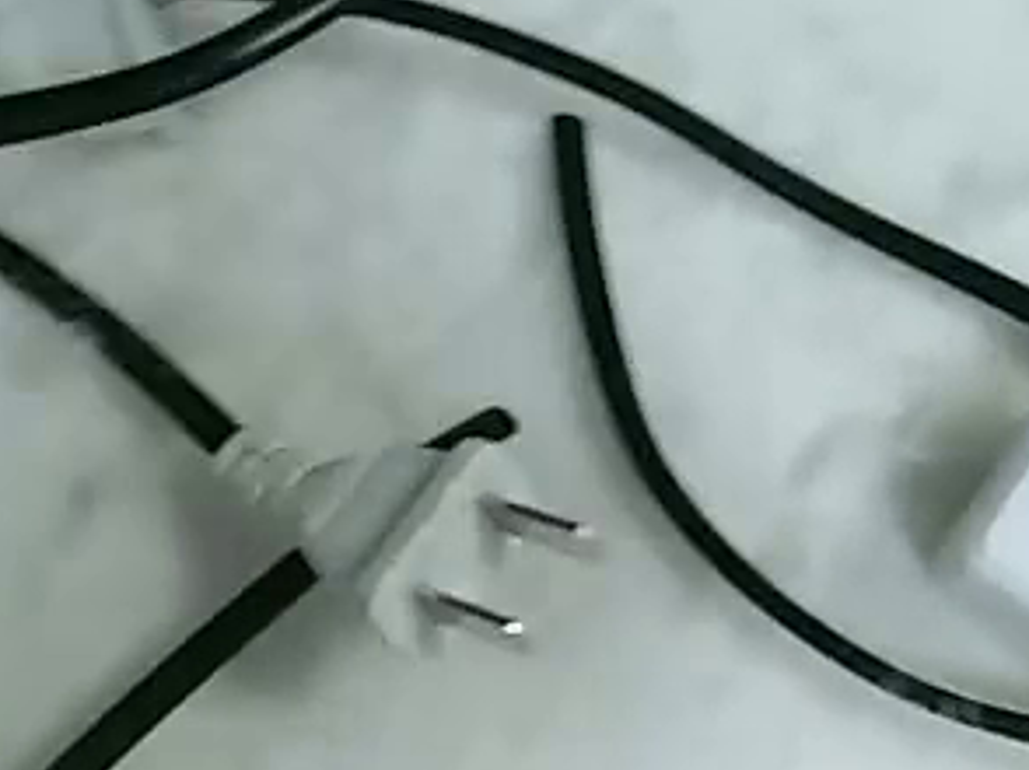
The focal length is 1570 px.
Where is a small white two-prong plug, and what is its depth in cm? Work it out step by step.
Pixel: (425, 530)
Edge pixels: (341, 580), (474, 441)
Apparent span = sqrt((474 - 341)^2 + (580 - 441)^2) = 192 px
Real span ≈ 2.3 cm
Depth = focal length * real span / apparent span = 1570 * 2.3 / 192 = 18.8 cm
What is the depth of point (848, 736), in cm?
19.6
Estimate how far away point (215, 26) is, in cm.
20.2
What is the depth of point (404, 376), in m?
0.20
